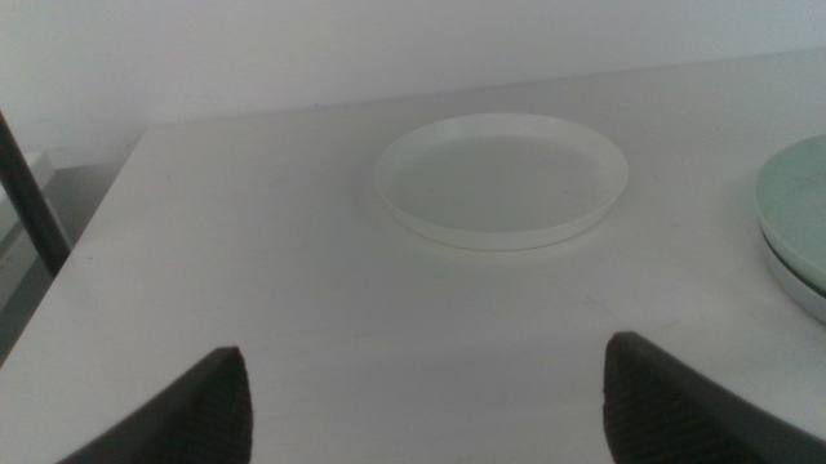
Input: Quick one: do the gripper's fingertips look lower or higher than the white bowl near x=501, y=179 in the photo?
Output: Lower.
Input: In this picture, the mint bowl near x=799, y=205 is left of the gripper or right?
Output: Right.
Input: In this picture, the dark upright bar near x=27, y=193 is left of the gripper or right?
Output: Left.
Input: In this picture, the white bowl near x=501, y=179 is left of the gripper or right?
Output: Right.
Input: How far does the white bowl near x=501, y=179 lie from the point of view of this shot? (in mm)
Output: Approx. 453mm.
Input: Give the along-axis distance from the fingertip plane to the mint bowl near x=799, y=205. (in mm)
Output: Approx. 265mm.
